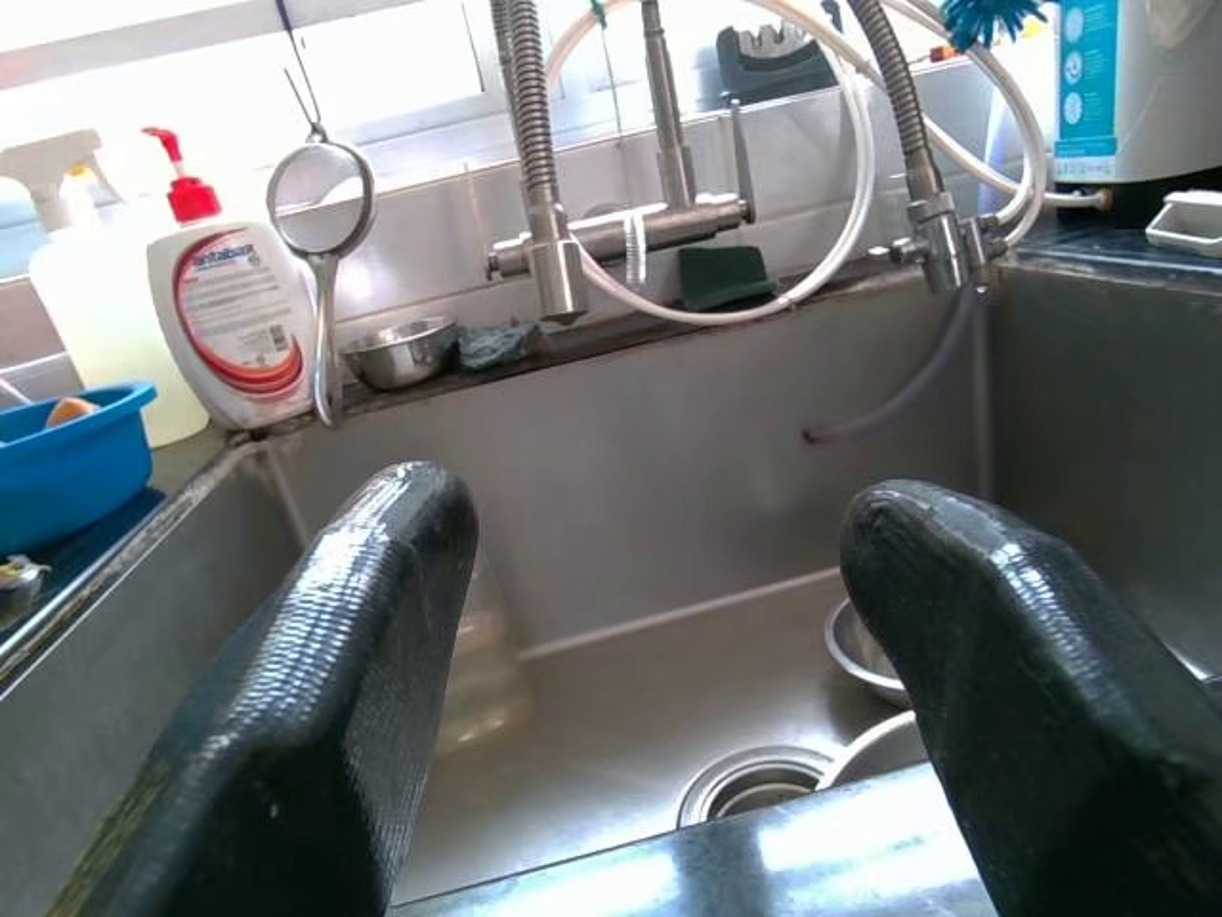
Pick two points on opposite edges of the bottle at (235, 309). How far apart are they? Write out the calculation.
Actual size ≈ 18.7 cm
Edge pixels: (176, 139), (275, 420)
Apparent size = √((275 − 176)² + (420 − 139)²) = 298 px
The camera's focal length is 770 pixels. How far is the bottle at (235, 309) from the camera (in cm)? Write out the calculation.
Distance = focal length × actual size / apparent size = 770 × 18.7 / 298 = 48.3 cm
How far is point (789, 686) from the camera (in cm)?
51.1
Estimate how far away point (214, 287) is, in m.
0.485
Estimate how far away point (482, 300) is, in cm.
56.2
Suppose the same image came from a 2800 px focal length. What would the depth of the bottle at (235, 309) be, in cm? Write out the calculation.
Distance = focal length × actual size / apparent size = 2800 × 18.7 / 298 = 175.7 cm
